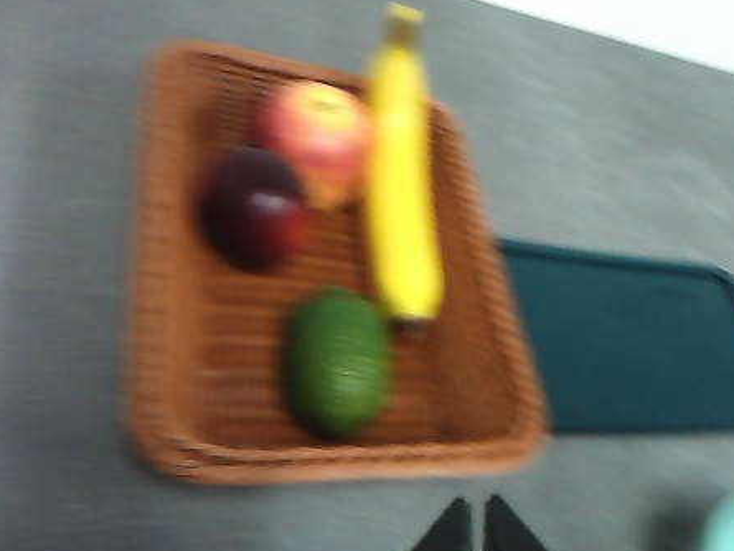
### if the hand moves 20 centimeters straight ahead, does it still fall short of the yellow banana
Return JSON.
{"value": true}

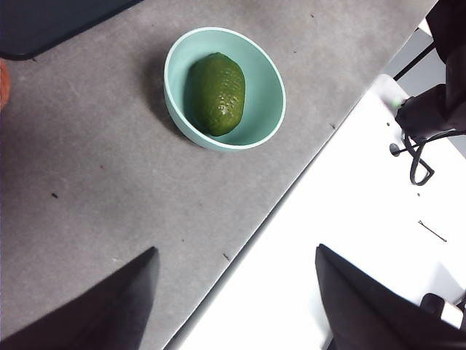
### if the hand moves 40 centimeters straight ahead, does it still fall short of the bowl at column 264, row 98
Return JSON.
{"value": false}

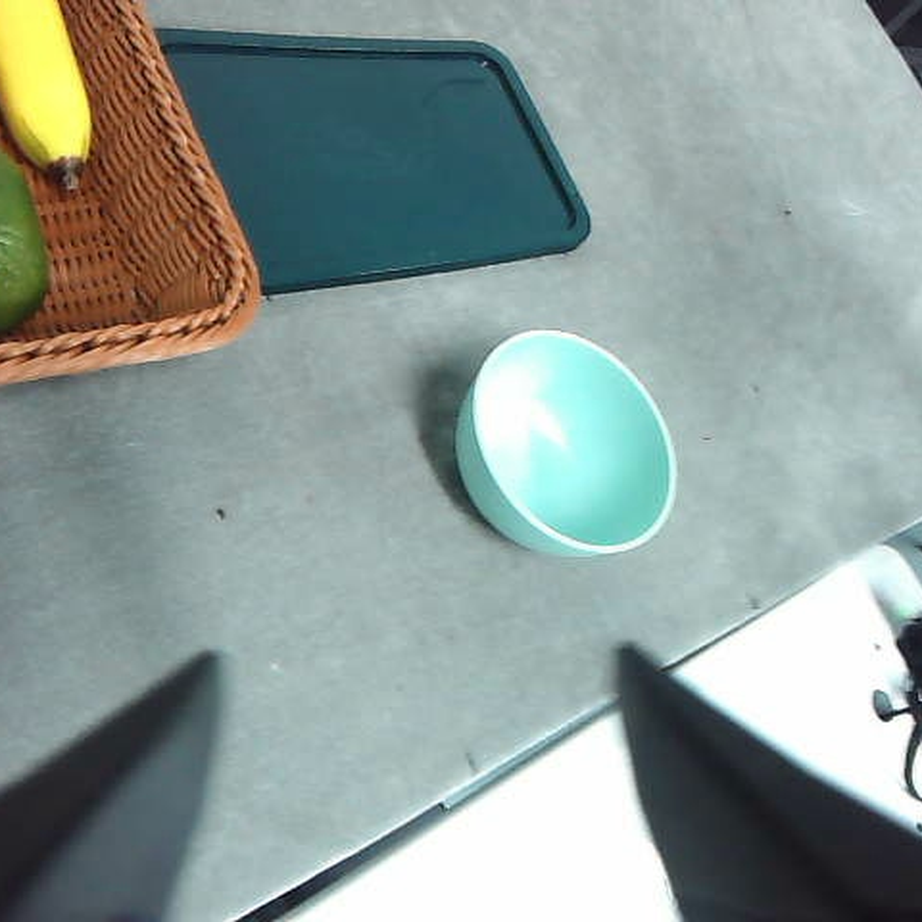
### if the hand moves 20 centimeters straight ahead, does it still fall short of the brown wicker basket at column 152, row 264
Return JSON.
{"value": true}

